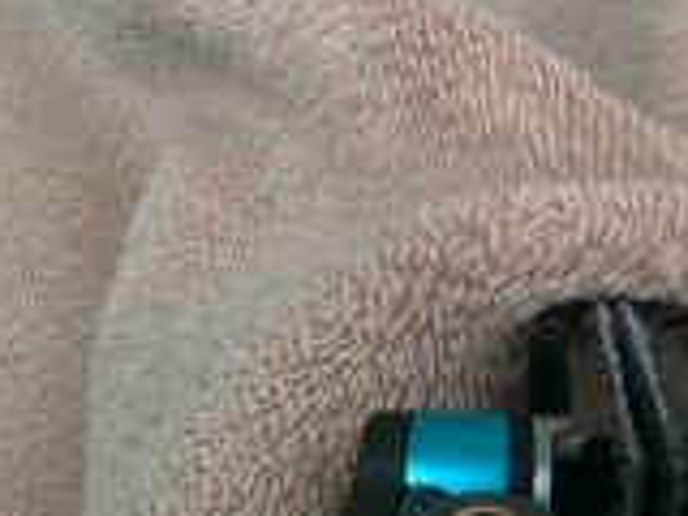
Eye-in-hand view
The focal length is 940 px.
For the spot at pixel (393, 113) and the spot at pixel (492, 371), which is farther from the camera?
The spot at pixel (393, 113)
Please report the distance between the lens and the towel at (462, 255).
Approx. 10.9 cm
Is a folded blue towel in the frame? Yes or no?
No
The spot at pixel (462, 389): less than 20 cm from camera? Yes or no?
Yes
